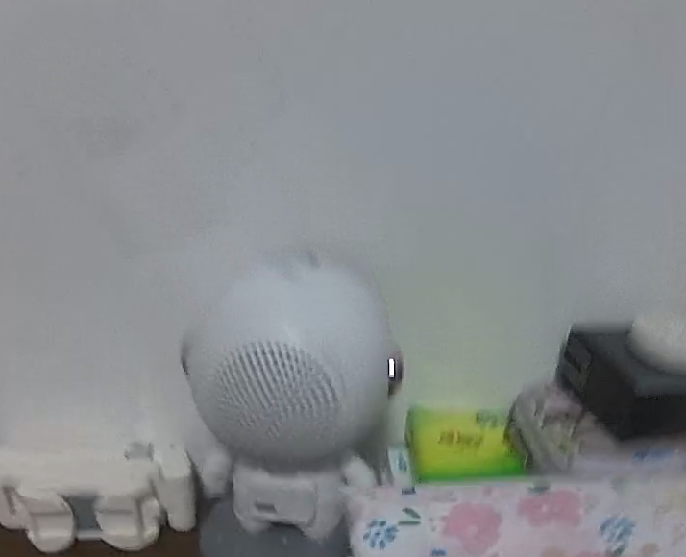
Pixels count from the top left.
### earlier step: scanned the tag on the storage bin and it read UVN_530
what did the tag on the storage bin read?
it read UVN_530

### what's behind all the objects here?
a plain pale wall

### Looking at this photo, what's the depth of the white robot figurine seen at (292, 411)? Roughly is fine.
The z-distance from the camera to the white robot figurine seen at (292, 411) is 9 in.

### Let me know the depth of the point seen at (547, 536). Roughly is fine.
The distance from the camera to the point seen at (547, 536) is 6 in.

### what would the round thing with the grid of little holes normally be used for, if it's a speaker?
it would be used for playing sound, like music or a voice.

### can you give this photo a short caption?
round-headed white robot figure beside colourful boxes

